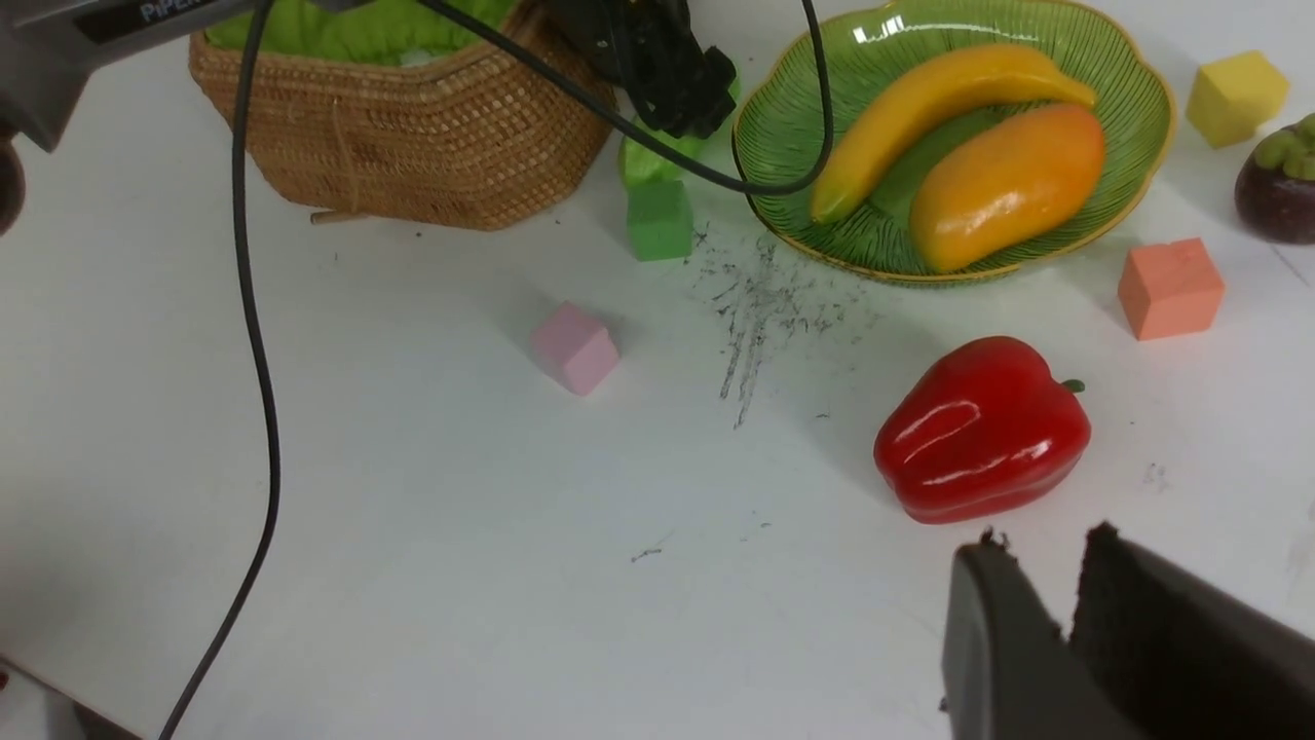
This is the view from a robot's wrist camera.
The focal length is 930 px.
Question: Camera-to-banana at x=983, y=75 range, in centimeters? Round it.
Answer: 55 centimeters.

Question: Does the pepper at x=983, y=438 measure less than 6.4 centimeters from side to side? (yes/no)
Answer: No.

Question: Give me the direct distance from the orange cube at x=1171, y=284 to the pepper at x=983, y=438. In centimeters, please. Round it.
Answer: 15 centimeters.

